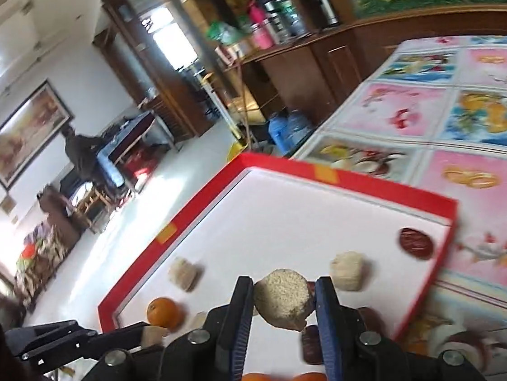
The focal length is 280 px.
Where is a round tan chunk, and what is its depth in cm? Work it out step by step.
Position in the image: (284, 297)
Edges: (283, 269), (283, 329)
Apparent span = 329 − 269 = 60 px
Real span ≈ 2.7 cm
Distance from the camera = focal length × real span / apparent span = 280 × 2.7 / 60 = 12.6 cm
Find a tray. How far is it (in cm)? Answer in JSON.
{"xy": [377, 185], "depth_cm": 20.9}
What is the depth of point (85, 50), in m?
3.207
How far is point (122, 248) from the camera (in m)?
2.288
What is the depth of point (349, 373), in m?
0.068
